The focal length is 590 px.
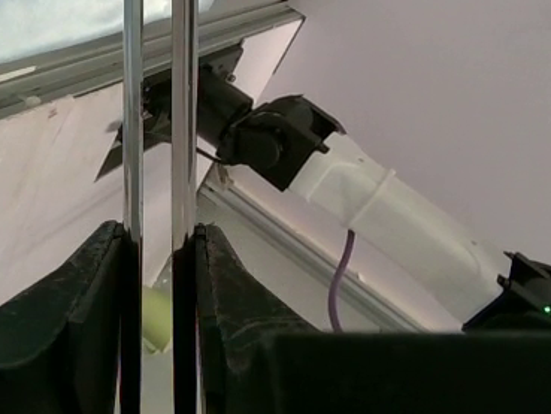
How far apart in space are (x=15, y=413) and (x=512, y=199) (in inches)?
33.17

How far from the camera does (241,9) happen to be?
62.9cm

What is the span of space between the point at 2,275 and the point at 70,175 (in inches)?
4.37

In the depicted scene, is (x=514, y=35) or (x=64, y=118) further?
(x=514, y=35)

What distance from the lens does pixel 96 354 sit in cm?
10.6

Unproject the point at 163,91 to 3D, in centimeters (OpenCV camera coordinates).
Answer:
(-10.4, -10.7, 53.2)

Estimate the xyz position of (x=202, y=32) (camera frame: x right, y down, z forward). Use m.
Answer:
(-0.072, -0.172, 0.565)

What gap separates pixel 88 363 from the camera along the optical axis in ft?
0.32

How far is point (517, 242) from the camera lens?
0.85 meters

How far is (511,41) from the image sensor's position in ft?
2.45

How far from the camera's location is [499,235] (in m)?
0.86

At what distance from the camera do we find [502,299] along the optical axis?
20.45 inches

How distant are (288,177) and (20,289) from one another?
0.28 m

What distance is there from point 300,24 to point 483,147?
0.29 m

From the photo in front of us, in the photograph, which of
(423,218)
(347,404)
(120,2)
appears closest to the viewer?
(347,404)

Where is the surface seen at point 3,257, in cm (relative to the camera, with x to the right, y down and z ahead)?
(-23.1, 4.4, 47.5)

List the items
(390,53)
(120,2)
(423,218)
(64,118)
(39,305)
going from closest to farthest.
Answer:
(39,305), (120,2), (64,118), (423,218), (390,53)

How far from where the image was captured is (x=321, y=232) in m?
0.93

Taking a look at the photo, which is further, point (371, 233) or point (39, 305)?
point (371, 233)

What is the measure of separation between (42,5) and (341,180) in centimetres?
31.4

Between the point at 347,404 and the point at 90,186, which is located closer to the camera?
the point at 347,404

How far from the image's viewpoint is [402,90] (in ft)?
2.68

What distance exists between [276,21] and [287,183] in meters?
0.28
